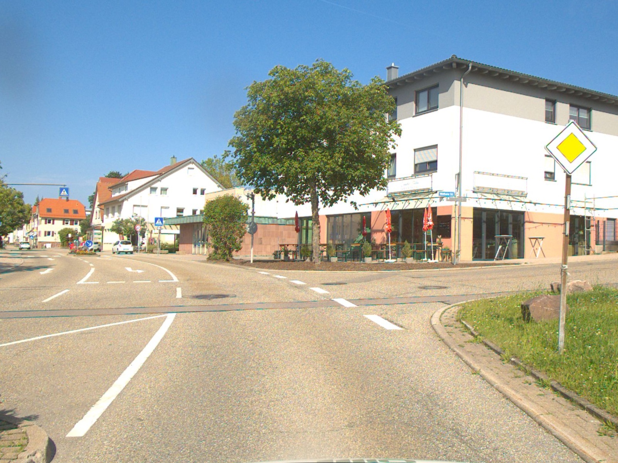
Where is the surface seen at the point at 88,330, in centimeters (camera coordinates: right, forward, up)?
(-359, 1034, -154)

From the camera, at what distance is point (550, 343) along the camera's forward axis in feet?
23.6

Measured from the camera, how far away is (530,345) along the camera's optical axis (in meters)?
7.28

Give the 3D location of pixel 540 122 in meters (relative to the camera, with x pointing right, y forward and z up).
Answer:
(11.98, 31.80, 5.38)

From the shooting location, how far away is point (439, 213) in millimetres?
29555

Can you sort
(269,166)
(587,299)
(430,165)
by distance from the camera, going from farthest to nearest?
(430,165) > (269,166) > (587,299)

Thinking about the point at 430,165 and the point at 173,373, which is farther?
the point at 430,165

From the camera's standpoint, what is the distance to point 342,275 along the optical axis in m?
22.9

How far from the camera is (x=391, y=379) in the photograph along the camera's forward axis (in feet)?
21.6

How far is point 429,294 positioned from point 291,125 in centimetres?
1248

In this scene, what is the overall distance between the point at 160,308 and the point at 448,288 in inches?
299

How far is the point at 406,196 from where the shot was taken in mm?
31671

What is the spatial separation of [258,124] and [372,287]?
385 inches

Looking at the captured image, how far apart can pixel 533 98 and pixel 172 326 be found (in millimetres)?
26341

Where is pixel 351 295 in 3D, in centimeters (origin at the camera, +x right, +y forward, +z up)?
(105, 1540, -151)

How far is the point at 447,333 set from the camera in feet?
30.3

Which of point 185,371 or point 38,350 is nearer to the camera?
point 185,371

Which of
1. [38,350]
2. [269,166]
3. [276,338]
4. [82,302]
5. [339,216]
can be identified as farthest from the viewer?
[339,216]

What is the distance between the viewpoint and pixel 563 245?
3147 centimetres

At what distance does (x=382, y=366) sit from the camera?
7300 millimetres

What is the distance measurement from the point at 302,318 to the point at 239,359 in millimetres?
3654

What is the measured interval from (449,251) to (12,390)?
2128 cm

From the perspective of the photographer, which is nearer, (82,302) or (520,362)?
(520,362)
